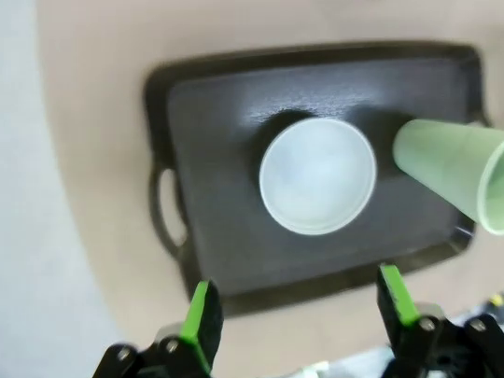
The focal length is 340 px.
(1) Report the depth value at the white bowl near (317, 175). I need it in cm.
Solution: 36.6 cm
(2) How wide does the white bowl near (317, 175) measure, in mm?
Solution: 128 mm
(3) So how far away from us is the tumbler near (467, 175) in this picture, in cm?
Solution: 25.8 cm
